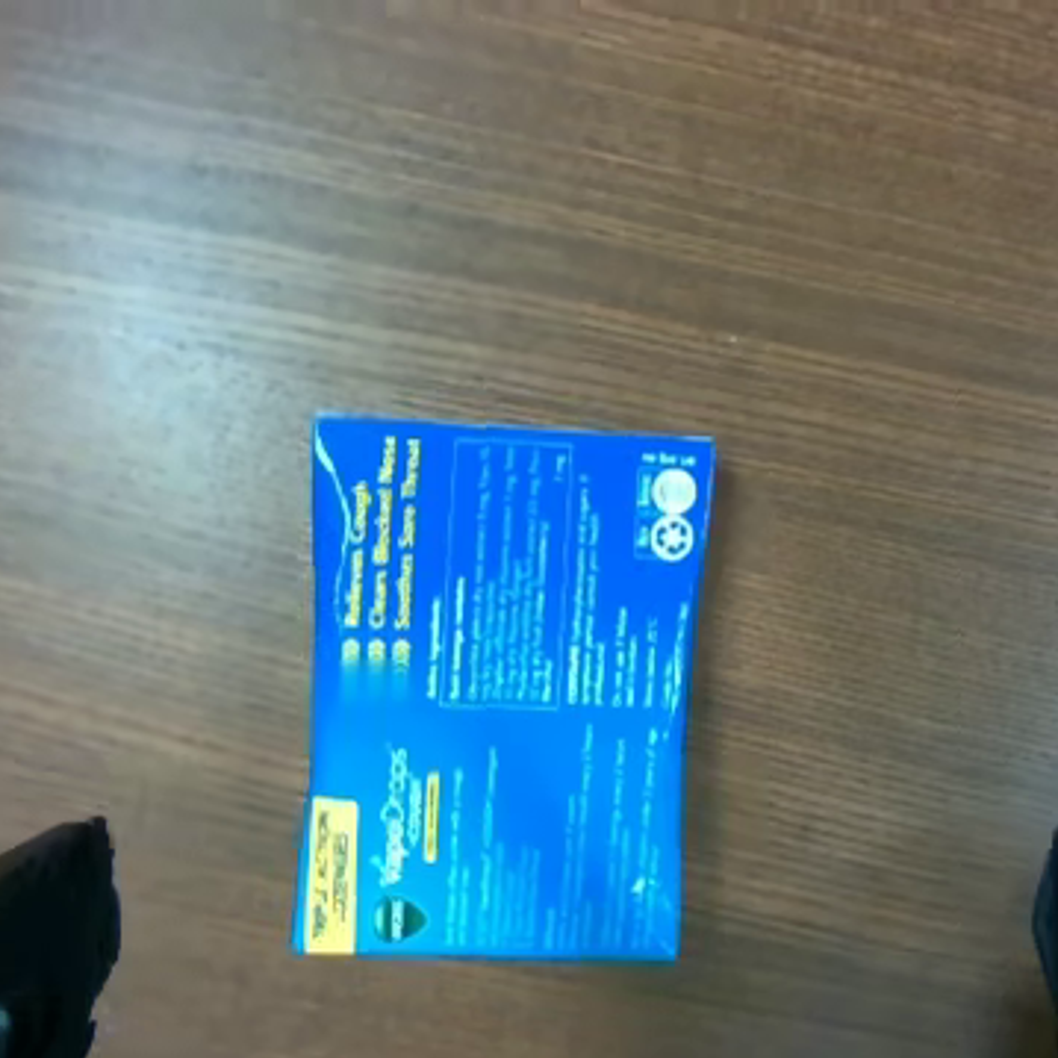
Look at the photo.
[INFO] width across the flat blue box (centimetres): 7.6
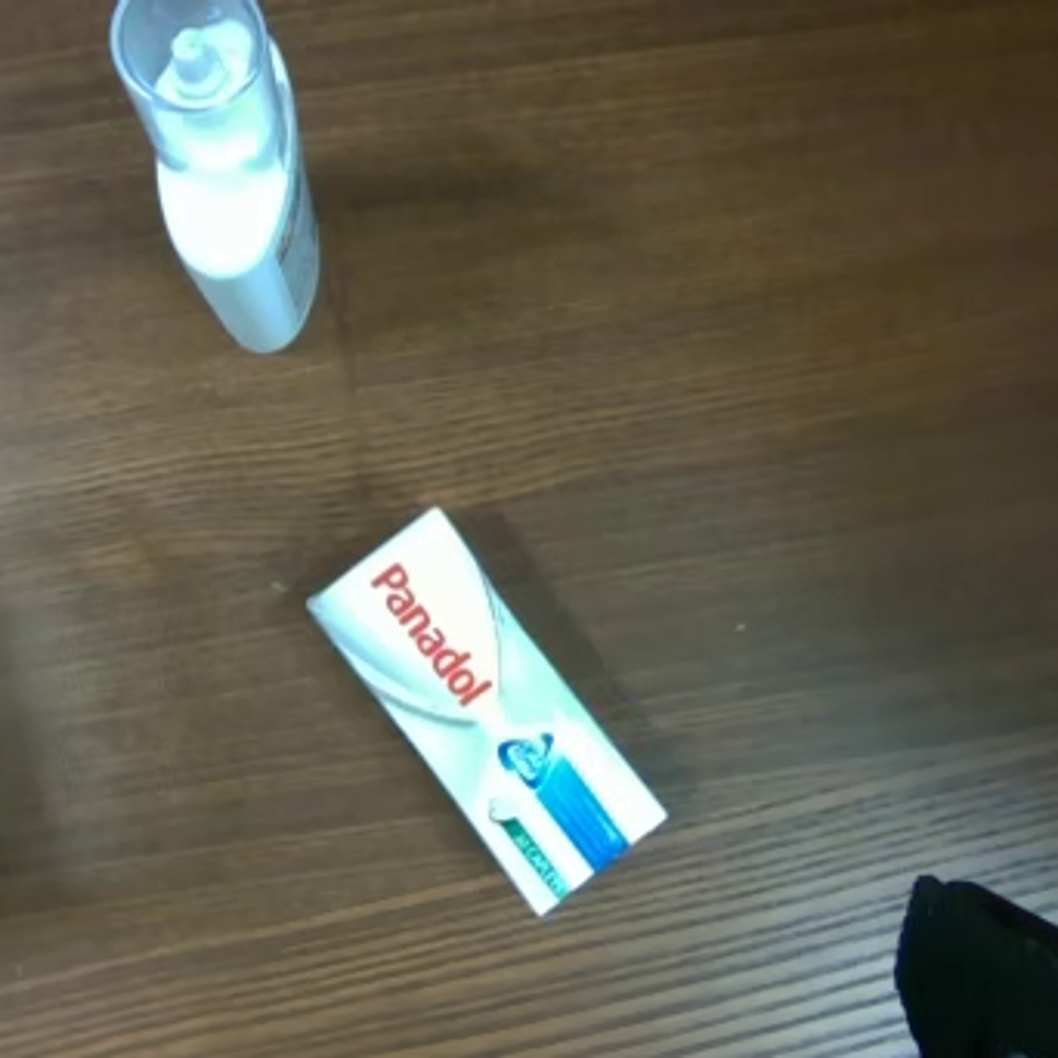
[INFO] width across the Panadol box (centimetres): 4.8
